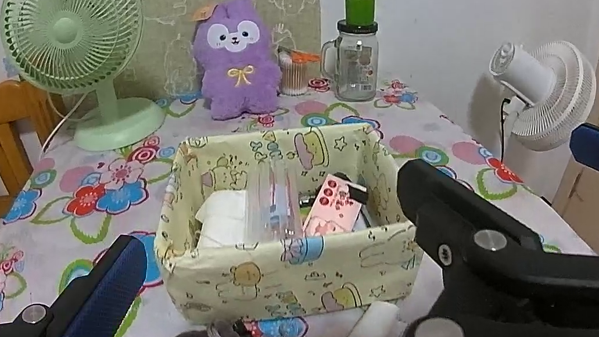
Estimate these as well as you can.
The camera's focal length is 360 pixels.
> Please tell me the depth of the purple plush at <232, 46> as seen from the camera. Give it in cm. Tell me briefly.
The purple plush at <232, 46> sits 57.7 centimetres from the camera.
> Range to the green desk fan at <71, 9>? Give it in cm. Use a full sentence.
The camera sees the green desk fan at <71, 9> at a depth of 37.3 centimetres.
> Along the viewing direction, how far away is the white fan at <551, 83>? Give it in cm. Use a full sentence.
Along the camera's viewing axis, the white fan at <551, 83> is 66.9 centimetres out.
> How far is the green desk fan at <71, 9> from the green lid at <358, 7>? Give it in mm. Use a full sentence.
Between the green desk fan at <71, 9> and the green lid at <358, 7>, the distance is 439 millimetres.
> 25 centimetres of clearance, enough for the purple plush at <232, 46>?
yes
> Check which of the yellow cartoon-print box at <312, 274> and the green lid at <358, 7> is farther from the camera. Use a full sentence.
In terms of distance to the camera, between the yellow cartoon-print box at <312, 274> and the green lid at <358, 7> the larger belongs to the green lid.
